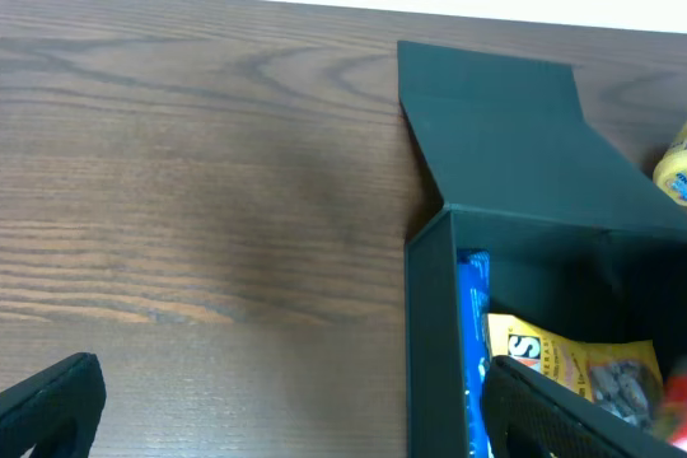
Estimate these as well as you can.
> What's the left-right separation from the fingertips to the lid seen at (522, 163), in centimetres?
right by 19.6 centimetres
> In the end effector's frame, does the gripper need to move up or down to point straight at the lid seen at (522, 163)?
down
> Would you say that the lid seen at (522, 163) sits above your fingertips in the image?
yes
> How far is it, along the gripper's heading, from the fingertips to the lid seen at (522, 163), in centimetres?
26.7 centimetres
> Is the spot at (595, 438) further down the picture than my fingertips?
yes
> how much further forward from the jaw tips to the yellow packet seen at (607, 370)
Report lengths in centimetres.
14.9 centimetres
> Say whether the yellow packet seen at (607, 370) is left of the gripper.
no
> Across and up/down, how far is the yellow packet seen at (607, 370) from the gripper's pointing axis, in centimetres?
right by 22.8 centimetres / down by 14.7 centimetres
